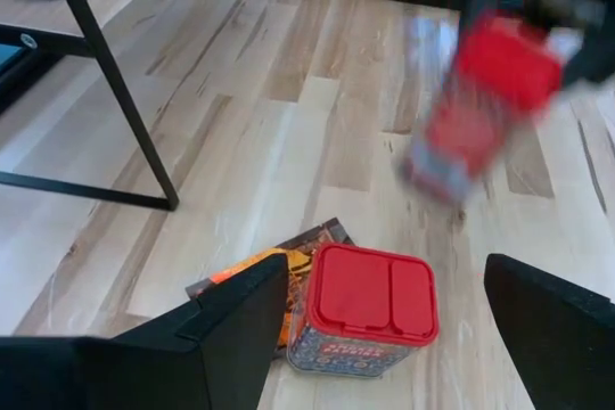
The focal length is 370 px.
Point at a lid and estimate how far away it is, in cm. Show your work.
Location: (371, 300)
Endpoints: (310, 285), (435, 304)
Size in the image = √((435 − 310)² + (304 − 285)²) = 126 px
Real size ≈ 6.5 cm
Depth = focal length × real size / size in the image = 370 × 6.5 / 126 = 19.1 cm
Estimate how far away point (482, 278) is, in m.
0.290
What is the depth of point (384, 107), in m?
0.408
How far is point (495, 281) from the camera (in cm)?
9.7
